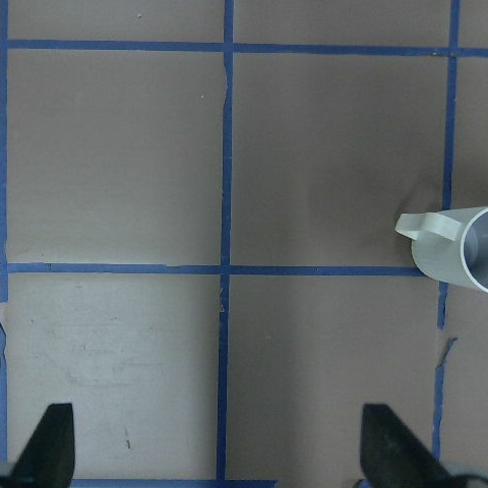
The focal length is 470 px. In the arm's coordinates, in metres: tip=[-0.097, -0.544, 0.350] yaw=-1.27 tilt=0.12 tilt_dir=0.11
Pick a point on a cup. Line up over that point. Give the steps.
Cup: at (455, 243)
Spot straight below the gripper: (184, 300)
Error right in the image: about 0.242 m
Error up in the image: about 0.056 m
Image right, in the arm's axes = (cos(yaw), sin(yaw)) = (cos(-1.27), sin(-1.27)) = (0.296, -0.955)
Image up, in the arm's axes = (-sin(yaw), cos(yaw)) = (0.955, 0.296)
Move = error right * image right + error up * image up = 0.242 * (0.296, -0.955) + 0.056 * (0.955, 0.296) = (0.125, -0.215) m
New position = tip + move = (-0.097, -0.544) + (0.125, -0.215) = (0.028, -0.759) m
Length of the move = sqrt(0.125^2 + (-0.215)^2) = 0.249 m
Lined up already (within 0.02 m)? 0.249 >= 0.02, so no
